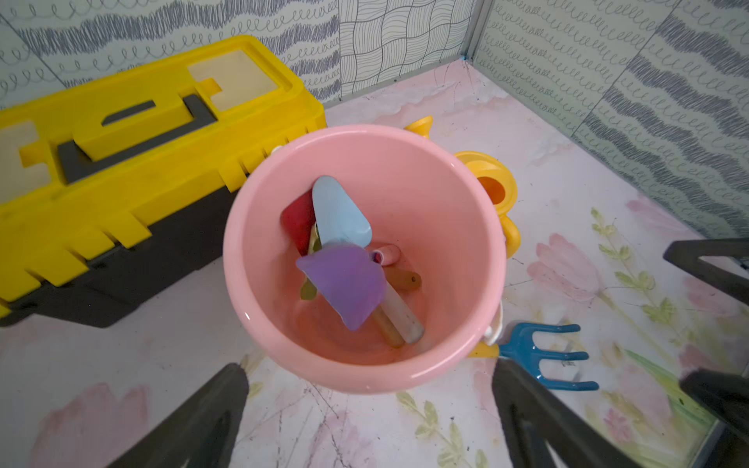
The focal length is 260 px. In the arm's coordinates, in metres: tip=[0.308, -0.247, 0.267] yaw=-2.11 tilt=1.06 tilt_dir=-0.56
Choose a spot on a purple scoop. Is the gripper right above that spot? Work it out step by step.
Purple scoop: at (341, 270)
Spot straight below the gripper: (366, 392)
Gap right in the image ≈ -0.021 m
Gap up in the image ≈ 0.084 m
Image right, in the arm's axes = (cos(yaw), sin(yaw)) = (cos(-2.11), sin(-2.11)) = (-0.513, -0.858)
Image up, in the arm's axes = (-sin(yaw), cos(yaw)) = (0.858, -0.513)
Move = gap right × image right + gap up × image up = -0.021 × (-0.513, -0.858) + 0.084 × (0.858, -0.513) = (0.083, -0.025) m
Target = tip + move = (0.308, -0.247) + (0.083, -0.025) = (0.391, -0.272) m
Length of the move = √(0.083² + (-0.025)²) = 0.087 m
Lined up (within 0.02 m)? 0.087 ≥ 0.02, so no
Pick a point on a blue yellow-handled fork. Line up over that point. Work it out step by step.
Blue yellow-handled fork: at (521, 350)
Spot straight below the gripper: (366, 392)
Gap right in the image ≈ 0.197 m
Gap up in the image ≈ 0.054 m
Image right, in the arm's axes = (cos(yaw), sin(yaw)) = (cos(-2.11), sin(-2.11)) = (-0.513, -0.858)
Image up, in the arm's axes = (-sin(yaw), cos(yaw)) = (0.858, -0.513)
Move = gap right × image right + gap up × image up = 0.197 × (-0.513, -0.858) + 0.054 × (0.858, -0.513) = (-0.055, -0.197) m
Target = tip + move = (0.308, -0.247) + (-0.055, -0.197) = (0.253, -0.444) m
Length of the move = √((-0.055)² + (-0.197)²) = 0.205 m
Lined up before moving (within 0.02 m)? 0.205 ≥ 0.02, so no
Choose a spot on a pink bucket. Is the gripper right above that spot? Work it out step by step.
Pink bucket: at (422, 200)
Spot straight below the gripper: (366, 392)
Gap right in the image ≈ 0.062 m
Gap up in the image ≈ 0.176 m
Image right, in the arm's axes = (cos(yaw), sin(yaw)) = (cos(-2.11), sin(-2.11)) = (-0.513, -0.858)
Image up, in the arm's axes = (-sin(yaw), cos(yaw)) = (0.858, -0.513)
Move = gap right × image right + gap up × image up = 0.062 × (-0.513, -0.858) + 0.176 × (0.858, -0.513) = (0.119, -0.143) m
Target = tip + move = (0.308, -0.247) + (0.119, -0.143) = (0.427, -0.390) m
Length of the move = √(0.119² + (-0.143)²) = 0.186 m
Lined up (within 0.02 m)? 0.186 ≥ 0.02, so no
